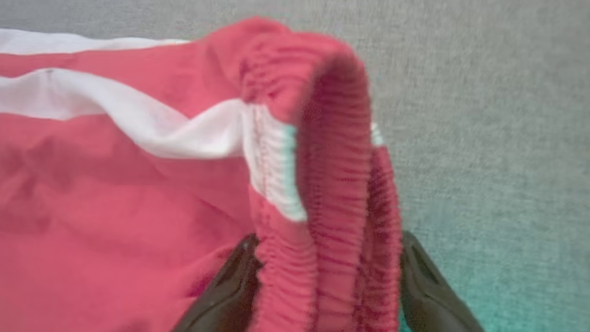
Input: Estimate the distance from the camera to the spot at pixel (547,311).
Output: Approx. 7.9 centimeters.
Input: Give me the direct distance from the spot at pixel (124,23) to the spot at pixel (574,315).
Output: Approx. 23.2 centimeters.
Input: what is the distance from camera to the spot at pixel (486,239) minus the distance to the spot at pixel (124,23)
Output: Approx. -9.6 centimeters.
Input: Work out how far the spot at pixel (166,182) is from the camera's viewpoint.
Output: Approx. 11.5 centimeters.
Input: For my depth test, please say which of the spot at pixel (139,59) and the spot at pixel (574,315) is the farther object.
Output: The spot at pixel (139,59).
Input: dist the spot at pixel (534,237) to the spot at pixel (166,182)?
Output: Approx. 12.0 centimeters.
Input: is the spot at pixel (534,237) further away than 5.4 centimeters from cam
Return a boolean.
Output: True
